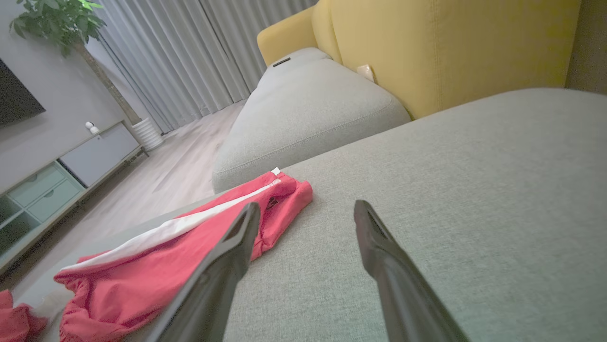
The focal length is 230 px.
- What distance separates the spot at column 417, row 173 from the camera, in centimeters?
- Looks like 26.1 centimetres.
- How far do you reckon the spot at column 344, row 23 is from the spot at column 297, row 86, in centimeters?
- They're about 40.8 centimetres apart.
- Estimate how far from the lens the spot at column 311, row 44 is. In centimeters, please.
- Roughly 242.8 centimetres from the viewpoint.
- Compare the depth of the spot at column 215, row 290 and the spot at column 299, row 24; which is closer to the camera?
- That's the spot at column 215, row 290.
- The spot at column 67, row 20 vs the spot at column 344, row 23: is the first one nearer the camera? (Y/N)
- N
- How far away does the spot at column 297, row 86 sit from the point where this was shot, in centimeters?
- The depth is 91.2 centimetres.
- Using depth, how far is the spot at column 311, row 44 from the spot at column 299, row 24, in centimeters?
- I'd say 21.5 centimetres.
